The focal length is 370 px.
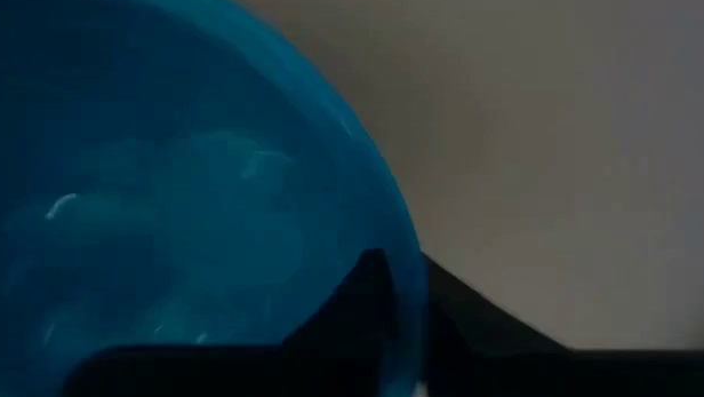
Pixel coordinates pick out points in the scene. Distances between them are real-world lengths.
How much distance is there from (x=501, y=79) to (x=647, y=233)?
3.06 inches

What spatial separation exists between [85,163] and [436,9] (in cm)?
13.2

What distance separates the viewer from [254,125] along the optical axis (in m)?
0.131

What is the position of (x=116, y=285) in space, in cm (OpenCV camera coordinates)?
(-9.4, 3.5, 14.8)

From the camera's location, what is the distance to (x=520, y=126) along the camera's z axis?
124 millimetres

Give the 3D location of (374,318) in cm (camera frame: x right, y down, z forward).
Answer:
(0.4, 2.2, 6.7)

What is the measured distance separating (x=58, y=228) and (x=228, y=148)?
2.84 inches

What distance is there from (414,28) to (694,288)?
14.0 cm

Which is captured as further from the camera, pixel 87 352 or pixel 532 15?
pixel 87 352

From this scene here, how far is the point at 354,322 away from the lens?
0.208 feet

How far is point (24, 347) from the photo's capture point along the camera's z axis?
14.1 centimetres

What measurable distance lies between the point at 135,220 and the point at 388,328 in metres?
0.107

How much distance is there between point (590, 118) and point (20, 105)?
18.8 cm

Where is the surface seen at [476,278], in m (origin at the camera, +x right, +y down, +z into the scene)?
(0.049, 0.031, 0.145)

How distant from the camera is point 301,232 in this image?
139 millimetres

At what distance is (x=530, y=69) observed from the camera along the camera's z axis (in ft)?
0.384

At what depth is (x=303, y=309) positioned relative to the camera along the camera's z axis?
0.460 feet

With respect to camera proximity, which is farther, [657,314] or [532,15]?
[657,314]

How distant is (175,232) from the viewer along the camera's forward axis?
0.145 m

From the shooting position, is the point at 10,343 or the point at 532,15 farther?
the point at 10,343

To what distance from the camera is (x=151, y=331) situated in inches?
5.93
